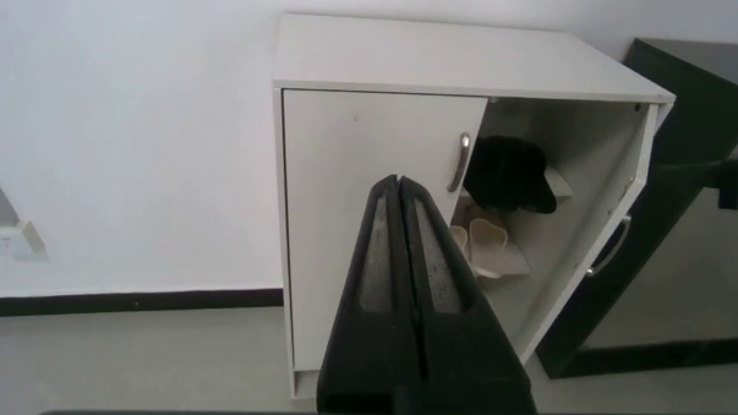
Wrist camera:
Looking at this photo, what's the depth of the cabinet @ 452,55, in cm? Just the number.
41.3
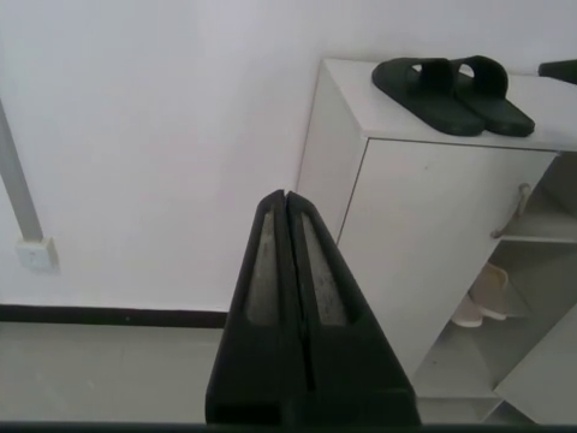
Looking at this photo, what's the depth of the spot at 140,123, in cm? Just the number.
53.8
